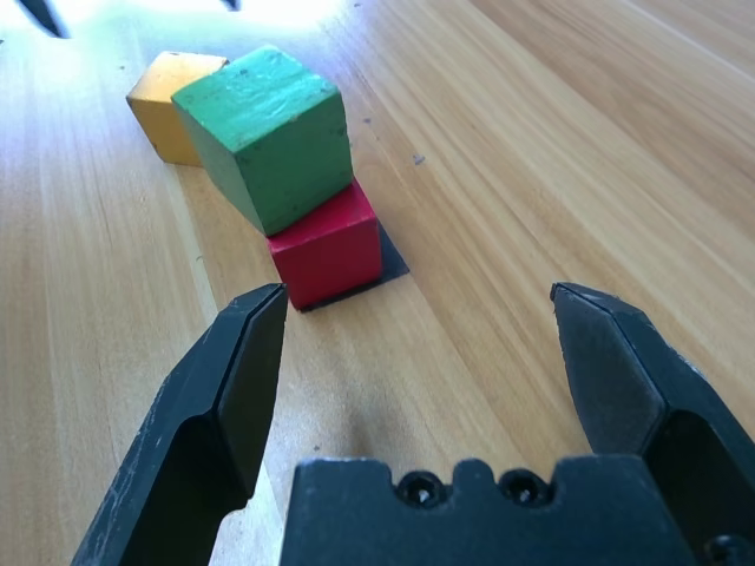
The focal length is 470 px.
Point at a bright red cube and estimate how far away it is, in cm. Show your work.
Pixel: (327, 250)
Opposite edges: (279, 274), (379, 224)
Span in the image = √((379 − 279)² + (274 − 224)²) = 112 px
Physical span ≈ 4.1 cm
Distance = focal length × physical span ÷ span in the image = 470 × 4.1 ÷ 112 = 17.2 cm
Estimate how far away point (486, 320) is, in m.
0.181
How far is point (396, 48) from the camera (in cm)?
29.4
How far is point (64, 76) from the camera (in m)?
0.306
